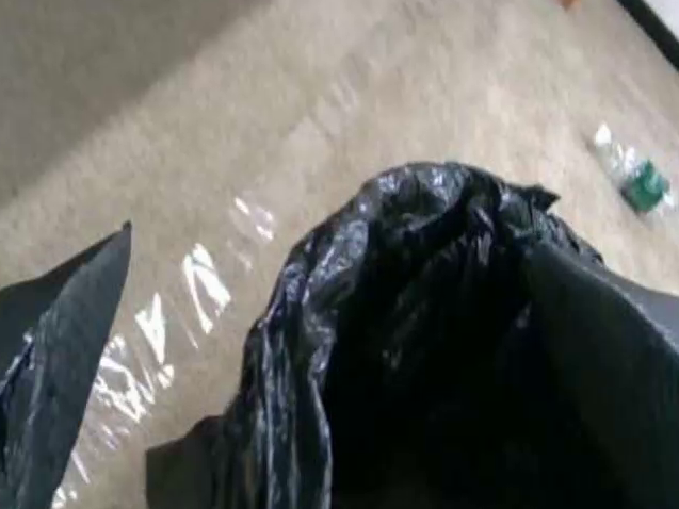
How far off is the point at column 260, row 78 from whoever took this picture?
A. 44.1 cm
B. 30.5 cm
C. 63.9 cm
C. 63.9 cm
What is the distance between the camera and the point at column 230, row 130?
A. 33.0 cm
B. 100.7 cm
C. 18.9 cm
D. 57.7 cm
D. 57.7 cm
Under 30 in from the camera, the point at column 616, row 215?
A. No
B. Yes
A. No
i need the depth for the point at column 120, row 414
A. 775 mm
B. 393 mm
B. 393 mm
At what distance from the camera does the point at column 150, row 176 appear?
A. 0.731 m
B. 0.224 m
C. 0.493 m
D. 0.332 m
C. 0.493 m
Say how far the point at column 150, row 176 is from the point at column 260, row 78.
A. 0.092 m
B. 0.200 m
B. 0.200 m
